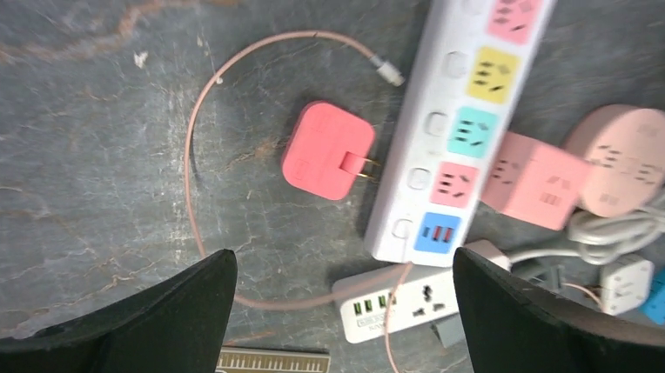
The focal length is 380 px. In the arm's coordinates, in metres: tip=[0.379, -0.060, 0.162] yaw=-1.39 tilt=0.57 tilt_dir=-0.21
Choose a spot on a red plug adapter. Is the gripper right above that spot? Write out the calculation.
Red plug adapter: at (332, 136)
Going straight down, the gripper lands at: (299, 172)
Error right in the image ≈ 0.025 m
Error up in the image ≈ 0.024 m
Image right, in the arm's axes = (cos(yaw), sin(yaw)) = (cos(-1.39), sin(-1.39)) = (0.180, -0.984)
Image up, in the arm's axes = (-sin(yaw), cos(yaw)) = (0.984, 0.180)
Move = error right × image right + error up × image up = 0.025 × (0.180, -0.984) + 0.024 × (0.984, 0.180) = (0.028, -0.020) m
New position = tip + move = (0.379, -0.060) + (0.028, -0.020) = (0.407, -0.080) m
Distance to move = √(0.028² + (-0.020)²) = 0.034 m
Lined up (within 0.02 m)? 0.034 ≥ 0.02, so no
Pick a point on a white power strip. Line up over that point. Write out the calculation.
White power strip: at (481, 35)
Going straight down, the gripper lands at: (299, 172)
Error right in the image ≈ 0.127 m
Error up in the image ≈ 0.092 m
Image right, in the arm's axes = (cos(yaw), sin(yaw)) = (cos(-1.39), sin(-1.39)) = (0.180, -0.984)
Image up, in the arm's axes = (-sin(yaw), cos(yaw)) = (0.984, 0.180)
Move = error right × image right + error up × image up = 0.127 × (0.180, -0.984) + 0.092 × (0.984, 0.180) = (0.113, -0.108) m
New position = tip + move = (0.379, -0.060) + (0.113, -0.108) = (0.492, -0.168) m
Distance to move = √(0.113² + (-0.108)²) = 0.156 m
Lined up before moving (within 0.02 m)? 0.156 ≥ 0.02, so no
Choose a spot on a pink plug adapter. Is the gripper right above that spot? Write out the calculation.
Pink plug adapter: at (538, 177)
Going straight down, the gripper lands at: (299, 172)
Error right in the image ≈ 0.170 m
Error up in the image ≈ -0.006 m
Image right, in the arm's axes = (cos(yaw), sin(yaw)) = (cos(-1.39), sin(-1.39)) = (0.180, -0.984)
Image up, in the arm's axes = (-sin(yaw), cos(yaw)) = (0.984, 0.180)
Move = error right × image right + error up × image up = 0.170 × (0.180, -0.984) + (-0.006) × (0.984, 0.180) = (0.025, -0.168) m
New position = tip + move = (0.379, -0.060) + (0.025, -0.168) = (0.404, -0.228) m
Distance to move = √(0.025² + (-0.168)²) = 0.170 m
Lined up (within 0.02 m)? 0.170 ≥ 0.02, so no
